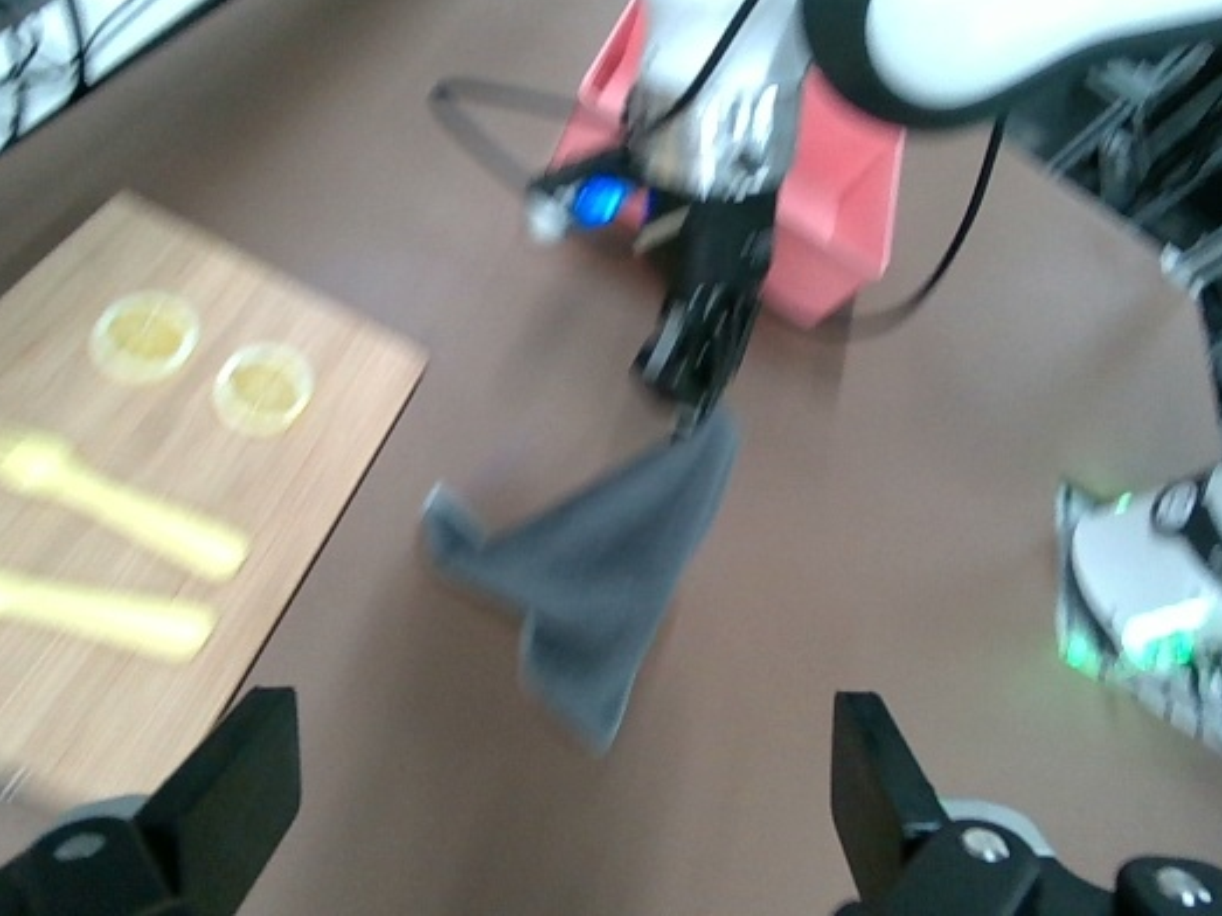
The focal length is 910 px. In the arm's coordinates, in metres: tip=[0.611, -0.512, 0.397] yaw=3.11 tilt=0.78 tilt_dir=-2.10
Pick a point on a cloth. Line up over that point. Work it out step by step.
Cloth: at (608, 557)
Spot straight below the gripper: (282, 872)
Error right in the picture ≈ 0.168 m
Error up in the picture ≈ 0.185 m
Picture right, in the arm's axes = (cos(yaw), sin(yaw)) = (cos(3.11), sin(3.11)) = (-1.000, 0.032)
Picture up, in the arm's axes = (-sin(yaw), cos(yaw)) = (-0.032, -1.000)
Move = error right × picture right + error up × picture up = 0.168 × (-1.000, 0.032) + 0.185 × (-0.032, -1.000) = (-0.174, -0.180) m
Goal = tip + move = (0.611, -0.512) + (-0.174, -0.180) = (0.437, -0.692) m
Length of the move = √((-0.174)² + (-0.180)²) = 0.250 m
Lined up already (within 0.02 m)? 0.250 ≥ 0.02, so no
